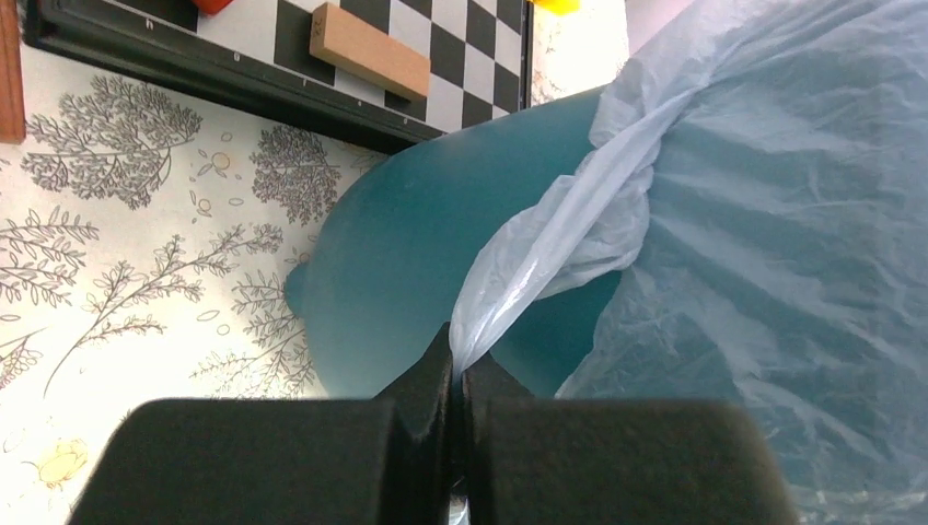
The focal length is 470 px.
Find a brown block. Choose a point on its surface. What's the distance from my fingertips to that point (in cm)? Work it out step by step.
Where the fingertips would meet: at (459, 327), depth: about 14.9 cm
Brown block: at (349, 44), depth: about 25.1 cm
Ahead = object depth - fingertip depth = 25.1 - 14.9 = 10.2 cm
Right of the fingertips: about -6.0 cm
Down from the fingertips: about -13.9 cm
Distance = sqrt(ahead^2 + right^2 + down^2) = sqrt(10.2^2 + (-6.0)^2 + (-13.9)^2) = 18.3 cm
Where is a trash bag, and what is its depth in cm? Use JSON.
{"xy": [762, 114], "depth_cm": 12.4}
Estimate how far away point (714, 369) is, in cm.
11.8
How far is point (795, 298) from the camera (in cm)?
11.1
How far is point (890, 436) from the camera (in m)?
0.095
